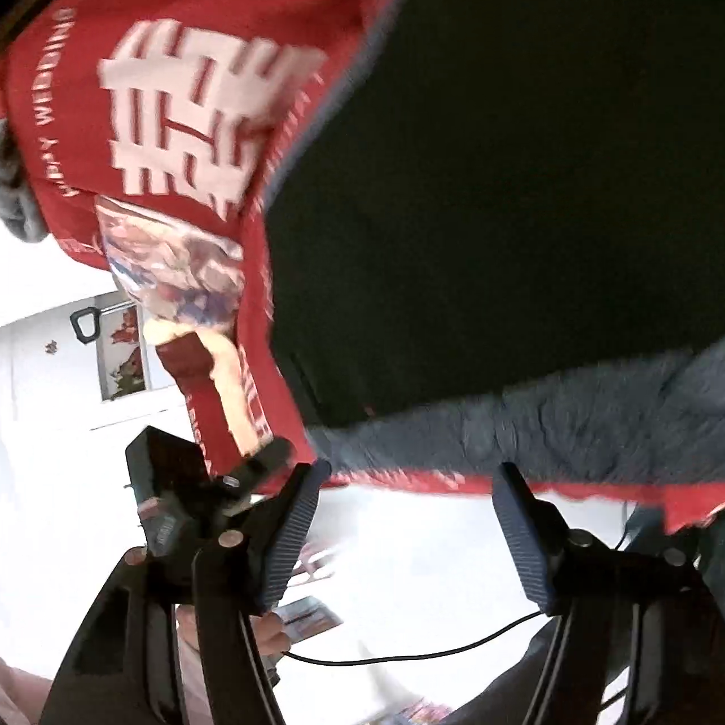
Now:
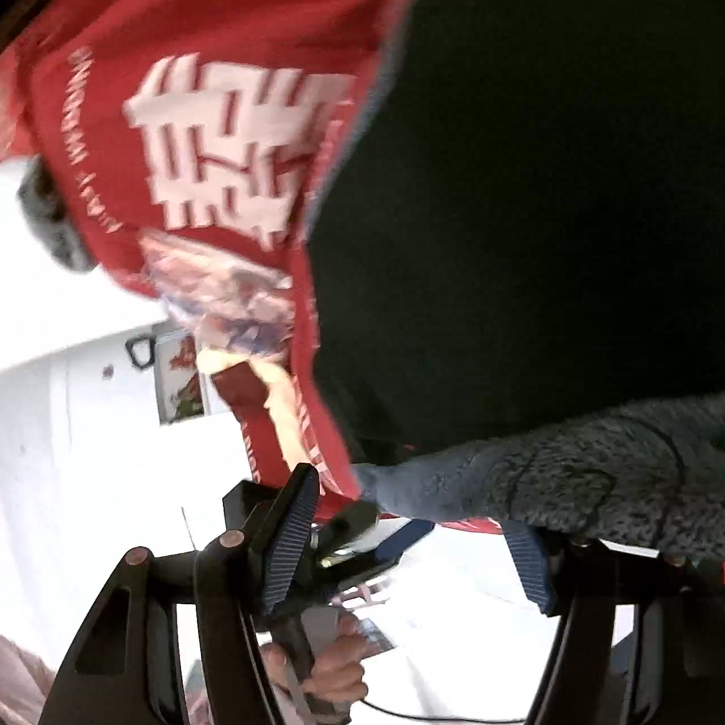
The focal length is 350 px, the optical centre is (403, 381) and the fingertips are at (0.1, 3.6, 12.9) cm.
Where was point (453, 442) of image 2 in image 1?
[420, 403]
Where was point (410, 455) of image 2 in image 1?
[371, 418]
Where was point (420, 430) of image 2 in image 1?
[379, 396]
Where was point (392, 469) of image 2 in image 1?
[352, 432]
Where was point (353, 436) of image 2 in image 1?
[308, 402]
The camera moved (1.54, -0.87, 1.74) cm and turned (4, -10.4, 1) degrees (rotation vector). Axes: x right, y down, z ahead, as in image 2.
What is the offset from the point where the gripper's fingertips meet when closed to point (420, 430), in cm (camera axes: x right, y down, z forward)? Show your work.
Match in image 1: (379, 396)
Lens distortion: small
Corrected for the turn = (379, 396) rotated by (-4, 10.4, -1) degrees = (443, 421)
Disparity in x = 443 - 420 = 23 px
Pixels from centre = 443 - 403 = 40 px
Depth = (focal length * move right - pixels from centre * move ahead) / disparity = (350 * 1.54 - 40 * 1.74) / 23 = (539 - 69.6) / 23 = 469.4 / 23 = 20.4 cm
Right of the camera = (x - centre x) * depth / focal length = (420 - 403) * 20.4 / 350 = 1.0 cm
Down from the camera = (y - centre y) * depth / focal length = (430 - 381) * 20.4 / 350 = 2.9 cm
Offset = (right, down, depth) - fingertips = (1.0, 2.9, 20.4) - (0.1, 3.6, 12.9) = (0.9, -0.7, 7.5) cm
Between the fingers? no
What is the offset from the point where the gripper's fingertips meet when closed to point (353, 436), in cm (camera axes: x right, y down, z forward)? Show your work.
Match in image 1: (308, 402)
Lens distortion: too large to triangulate
Estimated depth ≈ 29.0 cm
Right of the camera ≈ -4.3 cm
Down from the camera ≈ 4.7 cm
Offset = (right, down, depth) - fingertips = (-4.3, 4.7, 29.0) - (0.1, 3.6, 12.9) = (-4.4, 1.1, 16.1) cm
Between the fingers? no
